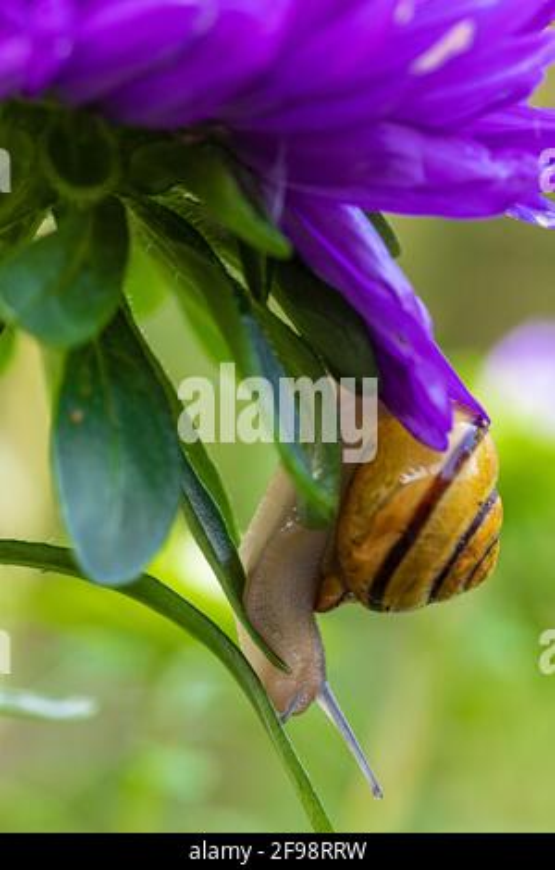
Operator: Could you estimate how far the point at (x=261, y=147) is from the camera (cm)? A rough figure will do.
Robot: 20 cm.
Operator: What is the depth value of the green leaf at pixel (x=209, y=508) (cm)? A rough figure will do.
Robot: 23 cm.
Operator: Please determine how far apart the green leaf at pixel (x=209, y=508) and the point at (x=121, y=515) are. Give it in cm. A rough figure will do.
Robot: 3 cm.
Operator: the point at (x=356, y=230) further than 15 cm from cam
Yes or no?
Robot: Yes.
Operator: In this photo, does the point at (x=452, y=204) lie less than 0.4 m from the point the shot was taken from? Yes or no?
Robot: Yes.
